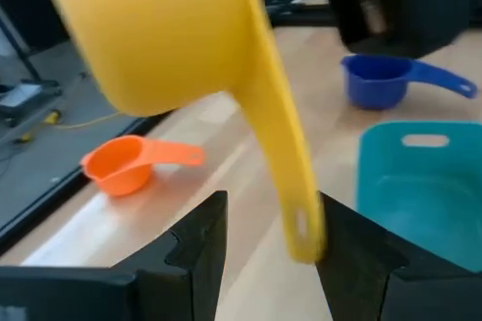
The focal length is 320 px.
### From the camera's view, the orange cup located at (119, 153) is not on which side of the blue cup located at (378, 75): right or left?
right

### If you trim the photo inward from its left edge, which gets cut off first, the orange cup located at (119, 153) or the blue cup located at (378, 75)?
the orange cup

